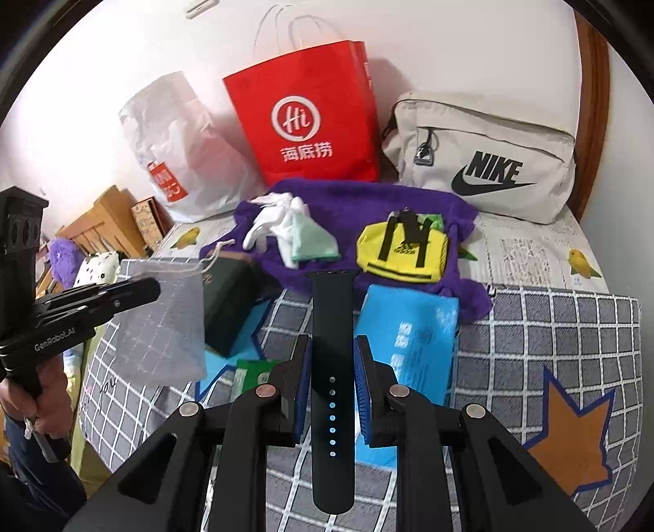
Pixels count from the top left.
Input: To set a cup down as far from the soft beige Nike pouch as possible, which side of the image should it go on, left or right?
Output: Left.
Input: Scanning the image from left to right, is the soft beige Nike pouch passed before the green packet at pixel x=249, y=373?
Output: No.
